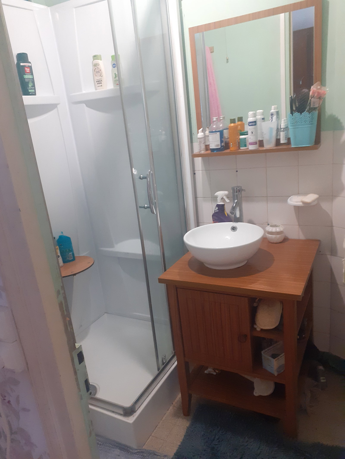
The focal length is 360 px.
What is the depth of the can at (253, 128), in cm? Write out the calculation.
Opposite edges: (252, 111), (253, 149)
Actual size: about 17.8 cm
Size in the image = sqrt((253 - 252)^2 + (149 - 111)^2) = 38 px
Depth = focal length * actual size / size in the image = 360 * 17.8 / 38 = 168.6 cm
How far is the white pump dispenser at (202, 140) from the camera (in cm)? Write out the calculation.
Opposite edges: (200, 128), (203, 152)
Actual size: about 12.1 cm
Size in the image = sqrt((203 - 200)^2 + (152 - 128)^2) = 24 px
Depth = focal length * actual size / size in the image = 360 * 12.1 / 24 = 181.5 cm
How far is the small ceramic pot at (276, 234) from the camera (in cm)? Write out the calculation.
Opposite edges: (265, 233), (284, 233)
Actual size: about 10.0 cm
Size in the image = 284 - 265 = 19 px
Depth = focal length * actual size / size in the image = 360 * 10.0 / 19 = 189.5 cm
